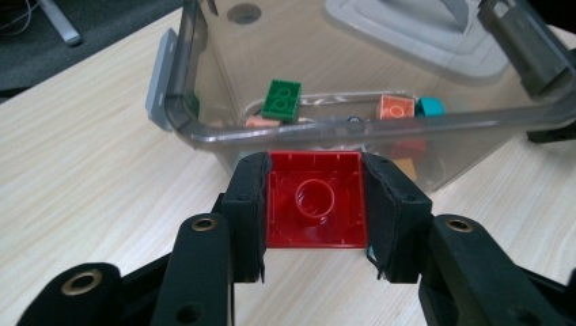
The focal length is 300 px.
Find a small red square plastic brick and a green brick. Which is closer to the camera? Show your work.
Small red square plastic brick: pixel (317, 227), depth ~ 10.2 cm
Green brick: pixel (283, 98), depth ~ 29.7 cm
Compare the depths: 10.2 < 29.7
Closer: small red square plastic brick
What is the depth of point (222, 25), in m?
0.247
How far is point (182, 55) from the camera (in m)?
0.186
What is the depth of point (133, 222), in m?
0.265
